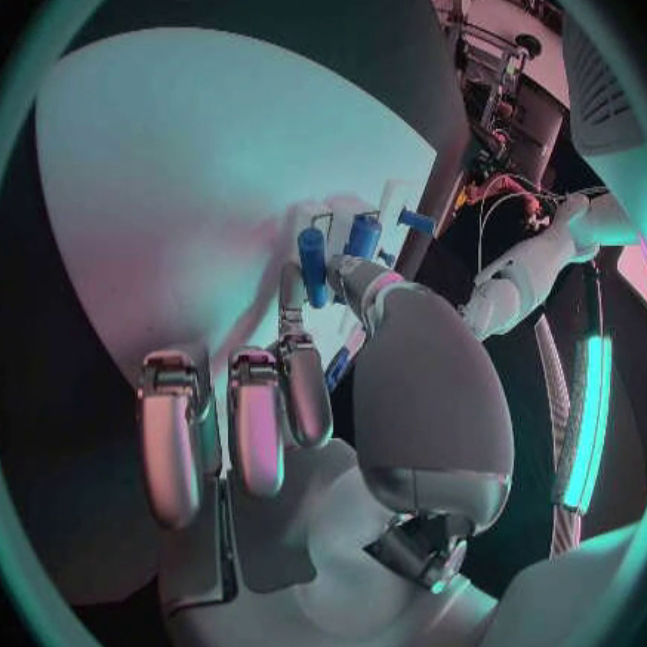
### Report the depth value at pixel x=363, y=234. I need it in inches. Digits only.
5.2

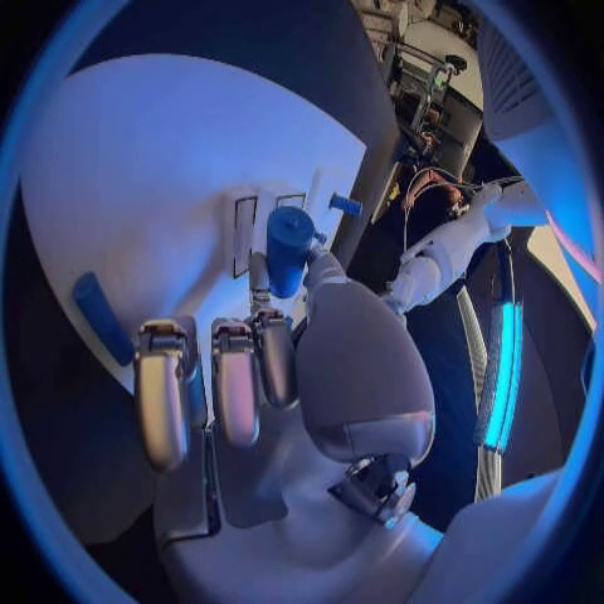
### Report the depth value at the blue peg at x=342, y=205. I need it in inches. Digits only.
8.7

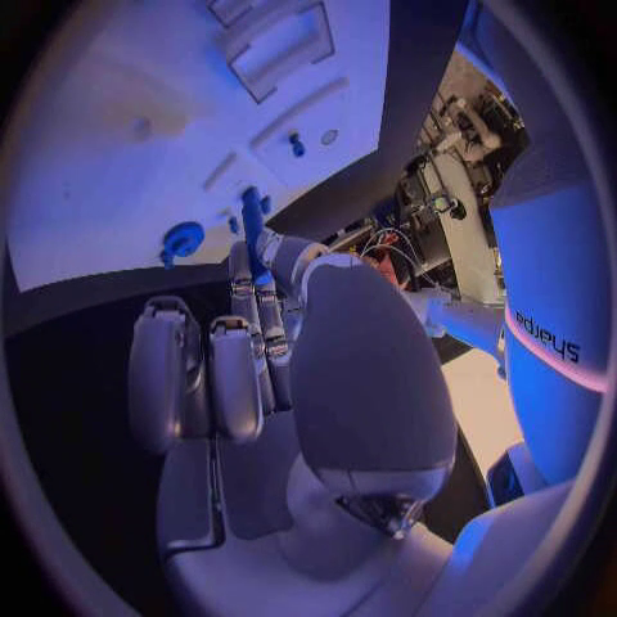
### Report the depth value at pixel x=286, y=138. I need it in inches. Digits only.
6.0

